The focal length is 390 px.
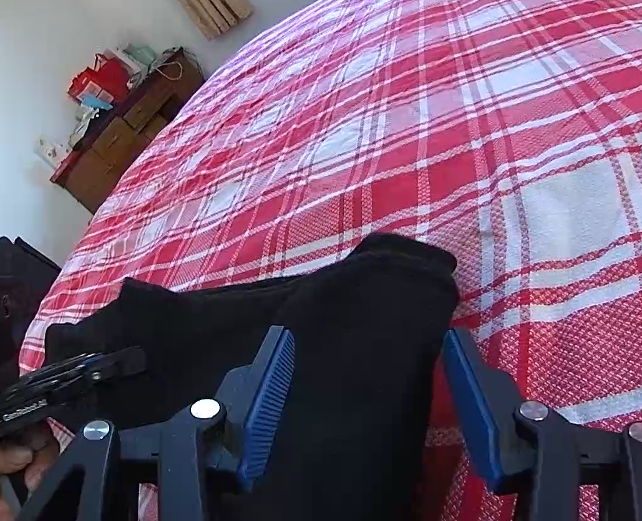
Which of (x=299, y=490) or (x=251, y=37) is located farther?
(x=251, y=37)

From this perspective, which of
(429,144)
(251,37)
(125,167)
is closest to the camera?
(429,144)

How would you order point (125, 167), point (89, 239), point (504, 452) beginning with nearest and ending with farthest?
point (504, 452)
point (89, 239)
point (125, 167)

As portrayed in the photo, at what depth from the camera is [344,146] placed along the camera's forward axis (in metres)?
0.320

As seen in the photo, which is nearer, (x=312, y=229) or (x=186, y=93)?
(x=312, y=229)

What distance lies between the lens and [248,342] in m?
0.215

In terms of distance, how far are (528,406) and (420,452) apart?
56 millimetres

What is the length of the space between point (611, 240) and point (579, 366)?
0.167ft

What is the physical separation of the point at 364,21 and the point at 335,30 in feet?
0.328

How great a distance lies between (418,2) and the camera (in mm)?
488

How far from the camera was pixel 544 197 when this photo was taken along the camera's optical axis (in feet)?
0.473

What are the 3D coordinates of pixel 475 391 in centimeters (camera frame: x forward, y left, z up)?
(8.3, -3.6, -3.2)

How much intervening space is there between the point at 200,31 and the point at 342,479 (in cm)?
284.2

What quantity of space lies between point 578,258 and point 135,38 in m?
3.189

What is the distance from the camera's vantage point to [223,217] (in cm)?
38.8

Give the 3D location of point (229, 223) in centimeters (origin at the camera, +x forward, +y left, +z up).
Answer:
(37.2, 9.1, 3.6)

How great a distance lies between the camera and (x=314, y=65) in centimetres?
55.0

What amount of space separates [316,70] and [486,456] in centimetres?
56.9

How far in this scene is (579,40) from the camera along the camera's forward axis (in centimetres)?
21.5

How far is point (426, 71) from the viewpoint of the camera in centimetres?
32.2

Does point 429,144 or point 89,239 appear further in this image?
point 89,239

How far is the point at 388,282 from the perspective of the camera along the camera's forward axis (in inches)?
6.05

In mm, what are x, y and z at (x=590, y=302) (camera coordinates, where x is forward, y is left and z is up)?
(109, -93, -17)
